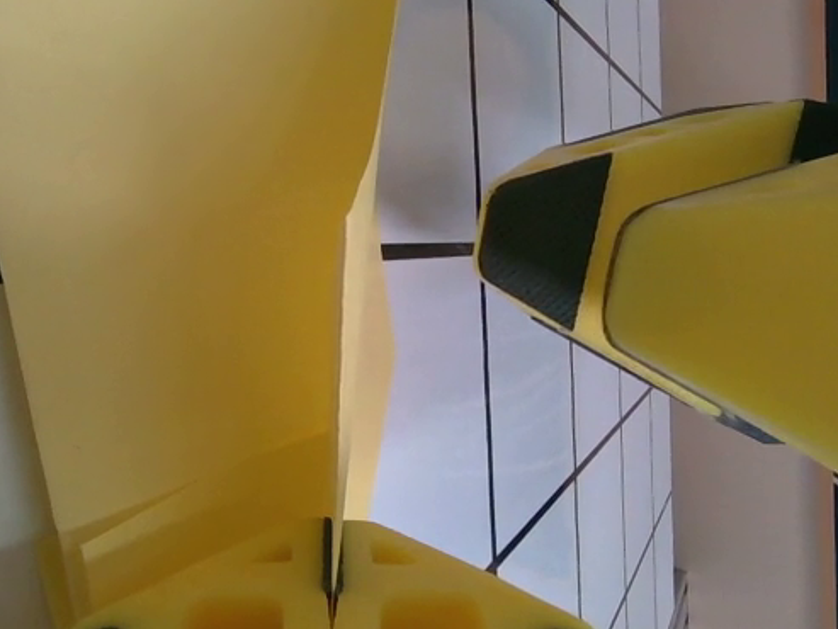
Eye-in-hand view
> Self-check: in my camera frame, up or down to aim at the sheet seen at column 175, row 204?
Up.
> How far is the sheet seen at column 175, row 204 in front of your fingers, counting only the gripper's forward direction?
2.9 cm or so.
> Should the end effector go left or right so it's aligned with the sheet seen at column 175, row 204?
left
